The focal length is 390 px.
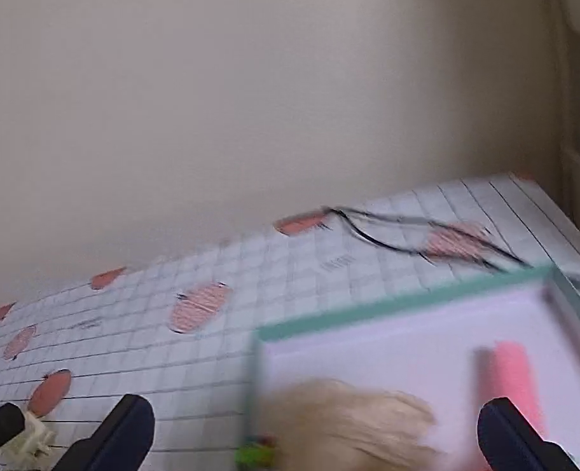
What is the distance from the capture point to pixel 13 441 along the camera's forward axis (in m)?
0.258

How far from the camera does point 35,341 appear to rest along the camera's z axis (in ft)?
1.475

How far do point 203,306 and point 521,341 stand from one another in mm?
294

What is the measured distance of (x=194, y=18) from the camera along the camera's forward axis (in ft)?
1.302

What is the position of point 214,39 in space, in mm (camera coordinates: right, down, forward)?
(-90, -230, 410)

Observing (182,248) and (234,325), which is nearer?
(234,325)

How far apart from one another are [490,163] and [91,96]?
52.5 cm

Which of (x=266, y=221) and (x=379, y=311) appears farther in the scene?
(x=266, y=221)

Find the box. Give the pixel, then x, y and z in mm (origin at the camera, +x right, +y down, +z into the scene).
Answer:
(406, 309), at (84, 52, 269)

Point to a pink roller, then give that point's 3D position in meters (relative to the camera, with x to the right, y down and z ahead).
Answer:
(515, 382), at (0.125, 0.079, 0.180)

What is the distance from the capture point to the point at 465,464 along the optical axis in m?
0.173

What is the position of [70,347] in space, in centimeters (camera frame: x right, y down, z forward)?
(-26.7, 12.6, 40.6)

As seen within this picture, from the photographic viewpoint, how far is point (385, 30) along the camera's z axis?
0.392m

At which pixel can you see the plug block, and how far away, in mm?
(29, 440), 257 mm

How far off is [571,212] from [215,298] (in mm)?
483

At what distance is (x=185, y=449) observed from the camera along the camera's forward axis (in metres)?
0.245

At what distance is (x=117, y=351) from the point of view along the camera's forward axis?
0.371 meters

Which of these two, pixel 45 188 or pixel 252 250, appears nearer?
pixel 252 250

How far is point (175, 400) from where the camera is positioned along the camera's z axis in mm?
289

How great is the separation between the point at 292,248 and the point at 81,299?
0.319 meters

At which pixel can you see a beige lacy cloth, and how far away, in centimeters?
[356, 457], 13.7 centimeters
